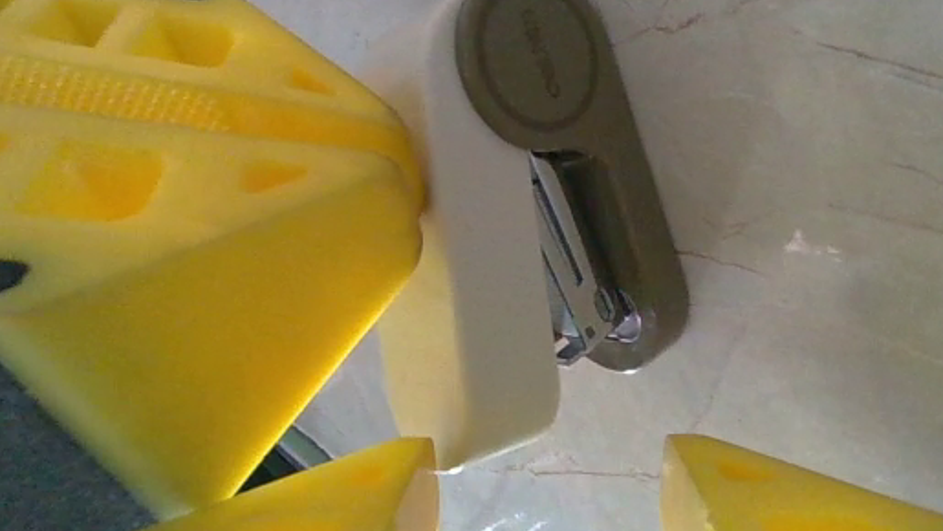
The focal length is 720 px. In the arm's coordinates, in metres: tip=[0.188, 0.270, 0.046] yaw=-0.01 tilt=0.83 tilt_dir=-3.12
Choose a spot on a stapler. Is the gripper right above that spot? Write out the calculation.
Stapler: pixel (511, 176)
Spot straight below the gripper: (710, 350)
Error right in the image ~ -0.016 m
Error up in the image ~ 0.033 m
Image right, in the arm's axes = (cos(yaw), sin(yaw)) = (cos(-0.01), sin(-0.01)) = (1.000, -0.010)
Image up, in the arm's axes = (-sin(yaw), cos(yaw)) = (0.010, 1.000)
Move = error right * image right + error up * image up = -0.016 * (1.000, -0.010) + 0.033 * (0.010, 1.000) = (-0.016, 0.033) m
Target = tip + move = (0.188, 0.270) + (-0.016, 0.033) = (0.172, 0.303) m
Distance to move = sqrt((-0.016)**2 + 0.033**2) = 0.037 m
Lined up (within 0.02 m)? 0.037 >= 0.02, so no
